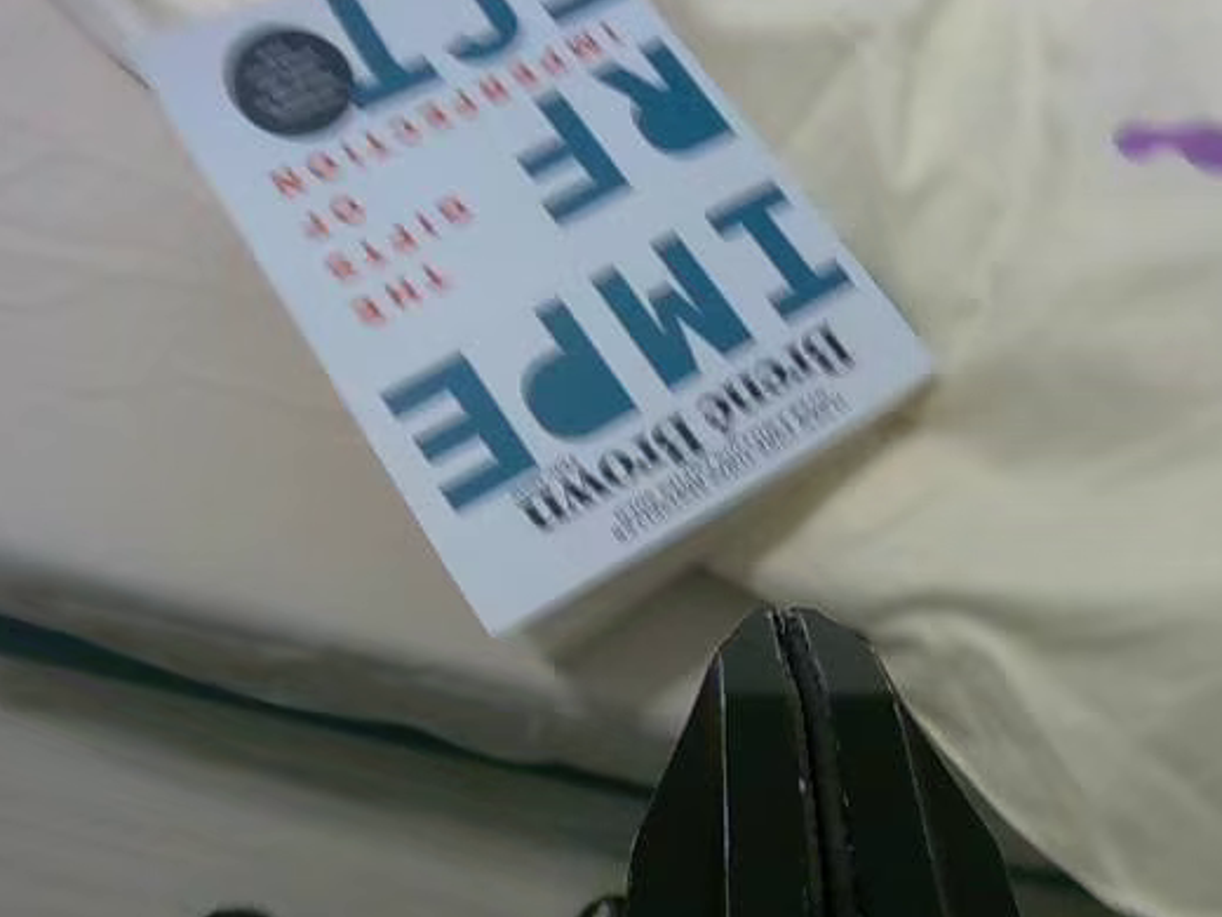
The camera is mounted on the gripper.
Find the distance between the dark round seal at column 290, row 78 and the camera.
27.5 cm

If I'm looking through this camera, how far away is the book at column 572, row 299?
25.6 cm

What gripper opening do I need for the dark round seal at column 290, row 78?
3.5 cm

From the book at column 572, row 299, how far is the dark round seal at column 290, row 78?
11.1 cm

